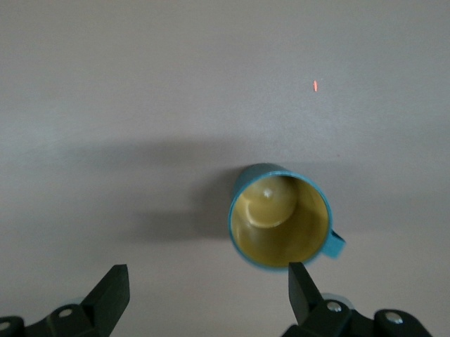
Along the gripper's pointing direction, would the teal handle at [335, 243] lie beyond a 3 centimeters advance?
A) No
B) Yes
B
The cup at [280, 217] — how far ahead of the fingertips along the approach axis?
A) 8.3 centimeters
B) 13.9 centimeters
B
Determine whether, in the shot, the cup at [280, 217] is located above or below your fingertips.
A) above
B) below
A
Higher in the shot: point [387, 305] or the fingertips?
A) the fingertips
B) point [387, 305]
A
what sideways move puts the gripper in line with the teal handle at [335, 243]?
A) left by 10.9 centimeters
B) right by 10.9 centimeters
B
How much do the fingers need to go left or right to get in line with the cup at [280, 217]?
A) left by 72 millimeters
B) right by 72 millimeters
B
